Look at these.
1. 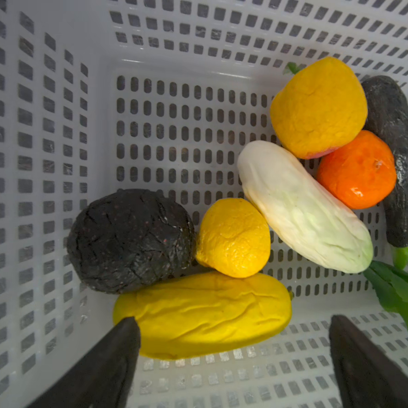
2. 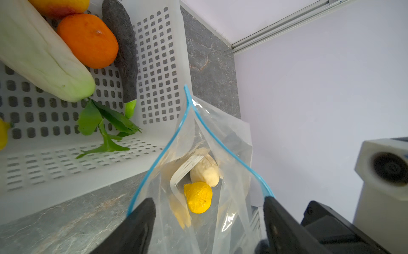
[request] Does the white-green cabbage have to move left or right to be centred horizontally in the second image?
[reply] right
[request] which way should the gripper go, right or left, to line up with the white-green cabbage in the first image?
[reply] right
